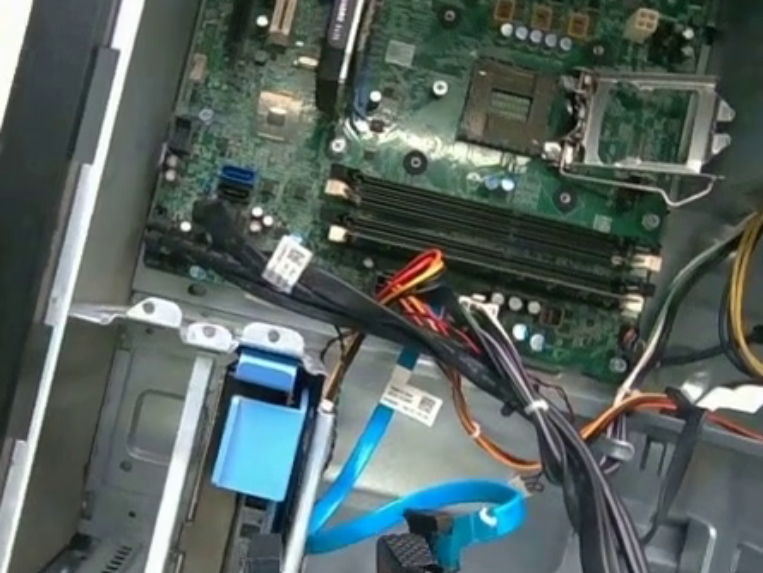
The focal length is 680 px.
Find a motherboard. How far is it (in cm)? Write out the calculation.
Pixel: (455, 69)
Endpoints: (199, 18), (720, 149)
Size in pixels = sqrt((720 - 199)**2 + (149 - 18)**2) = 537 px
Real size ~ 25.0 cm
Depth = focal length * real size / size in pixels = 680 * 25.0 / 537 = 31.7 cm
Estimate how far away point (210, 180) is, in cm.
33.1
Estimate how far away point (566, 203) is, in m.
0.330
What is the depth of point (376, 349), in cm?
34.3
